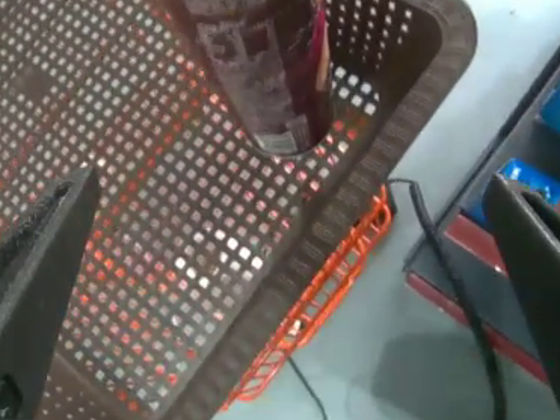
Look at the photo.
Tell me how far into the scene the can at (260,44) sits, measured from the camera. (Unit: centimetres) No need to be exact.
21 cm

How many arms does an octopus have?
Eight

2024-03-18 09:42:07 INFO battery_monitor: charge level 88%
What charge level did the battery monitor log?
88%

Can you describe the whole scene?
A brown perforated basket holding a dark reddish cylinder fills much of the view, with orange plastic latticework visible beneath and beside it. A black cable runs across a pale surface on the right, next to a dark and red container with blue items in it. Two dark gripper jaws reach in from the left and right edges.

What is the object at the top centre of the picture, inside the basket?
It is a dark reddish cylindrical container with a barcode label near its base.

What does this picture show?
It shows a dark plastic basket with a cylindrical container in it, seen from between the two dark jaws of a gripper.

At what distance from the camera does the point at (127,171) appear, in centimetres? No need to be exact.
37 cm

